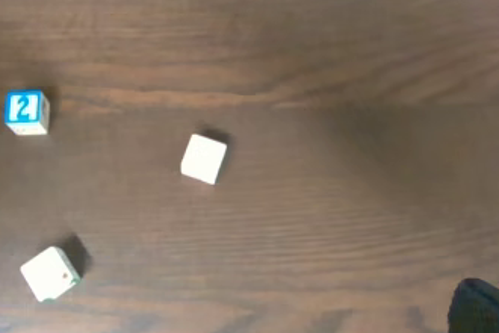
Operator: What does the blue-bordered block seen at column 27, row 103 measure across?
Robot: about 4 centimeters
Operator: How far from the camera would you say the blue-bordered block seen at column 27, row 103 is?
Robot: about 42 centimeters
